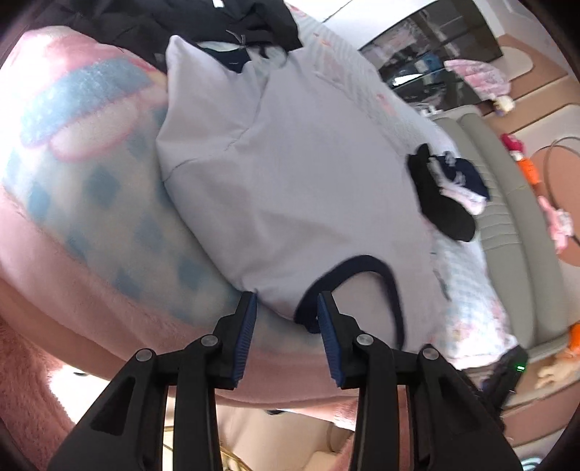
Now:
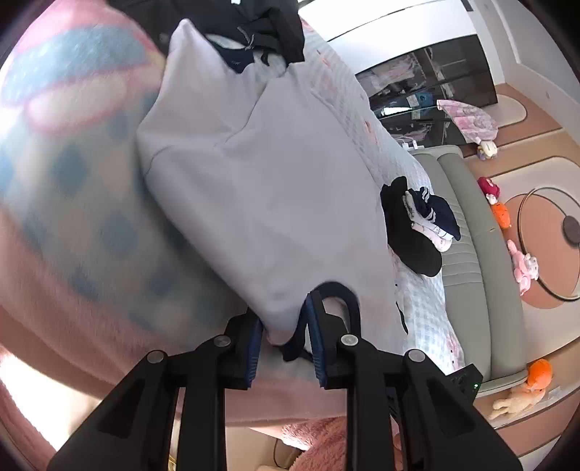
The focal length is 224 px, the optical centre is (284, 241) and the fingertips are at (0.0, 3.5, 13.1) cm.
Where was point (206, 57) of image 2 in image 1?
[204, 65]
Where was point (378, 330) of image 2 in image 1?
[418, 300]
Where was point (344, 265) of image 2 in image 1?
[377, 238]
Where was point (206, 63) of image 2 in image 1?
[205, 70]
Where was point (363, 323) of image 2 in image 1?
[401, 294]
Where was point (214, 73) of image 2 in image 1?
[215, 78]
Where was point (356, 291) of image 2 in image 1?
[389, 263]
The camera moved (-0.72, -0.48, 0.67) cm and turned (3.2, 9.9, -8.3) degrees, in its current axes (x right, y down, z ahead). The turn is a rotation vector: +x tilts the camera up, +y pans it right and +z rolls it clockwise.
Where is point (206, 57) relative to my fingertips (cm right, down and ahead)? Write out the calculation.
Same point in image 1: (204, 65)
Lens distortion: too large to triangulate
Depth by eye ≈ 11.6 cm
Right of the camera ≈ -5.7 cm
Down from the camera ≈ -13.5 cm
Offset = (right, down, depth) − fingertips = (-5.7, -13.5, 11.6) − (0.0, 3.5, 13.1) = (-5.7, -17.0, -1.5) cm
Between the fingers? no
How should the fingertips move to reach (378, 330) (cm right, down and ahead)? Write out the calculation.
Same point in image 1: (418, 300)
Lens distortion: too large to triangulate
Depth by eye ≈ 27.9 cm
Right of the camera ≈ 13.4 cm
Down from the camera ≈ 12.6 cm
Offset = (right, down, depth) − fingertips = (13.4, 12.6, 27.9) − (0.0, 3.5, 13.1) = (13.4, 9.1, 14.8) cm
Between the fingers? no
